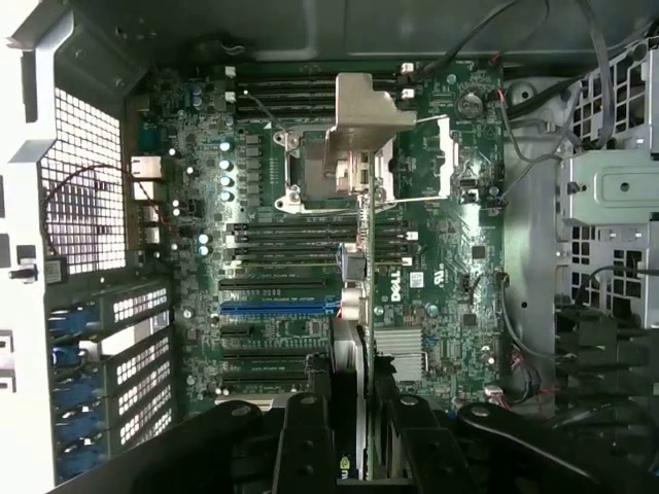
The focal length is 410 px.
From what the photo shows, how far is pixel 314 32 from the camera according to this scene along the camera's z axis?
298 millimetres

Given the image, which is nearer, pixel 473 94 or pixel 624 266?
pixel 624 266

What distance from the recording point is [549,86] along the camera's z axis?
0.35m

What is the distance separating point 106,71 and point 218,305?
0.19 metres

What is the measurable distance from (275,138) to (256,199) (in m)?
0.05

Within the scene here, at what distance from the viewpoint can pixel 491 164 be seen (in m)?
0.34

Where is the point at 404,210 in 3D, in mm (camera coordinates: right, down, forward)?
(64, -35, 344)

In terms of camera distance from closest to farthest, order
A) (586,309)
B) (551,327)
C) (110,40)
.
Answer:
1. (110,40)
2. (586,309)
3. (551,327)

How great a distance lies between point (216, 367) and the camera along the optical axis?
1.154 feet

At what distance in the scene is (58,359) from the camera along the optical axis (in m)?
0.23

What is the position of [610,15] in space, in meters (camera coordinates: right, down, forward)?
(0.189, -0.159, 0.269)

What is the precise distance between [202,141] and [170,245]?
3.65 inches

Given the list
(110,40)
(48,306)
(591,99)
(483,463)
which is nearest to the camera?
(483,463)

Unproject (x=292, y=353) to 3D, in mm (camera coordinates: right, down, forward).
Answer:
(-30, 87, 347)

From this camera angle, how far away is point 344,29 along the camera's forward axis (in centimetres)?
29.2

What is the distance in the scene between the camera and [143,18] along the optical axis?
10.53 inches

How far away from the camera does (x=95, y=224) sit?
0.886 feet

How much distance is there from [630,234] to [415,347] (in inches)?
7.04

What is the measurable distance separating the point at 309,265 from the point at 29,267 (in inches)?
7.75

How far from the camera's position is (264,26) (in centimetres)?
28.9

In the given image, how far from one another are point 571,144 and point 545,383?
206mm

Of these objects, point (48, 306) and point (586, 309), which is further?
point (586, 309)

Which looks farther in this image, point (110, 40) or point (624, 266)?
point (624, 266)
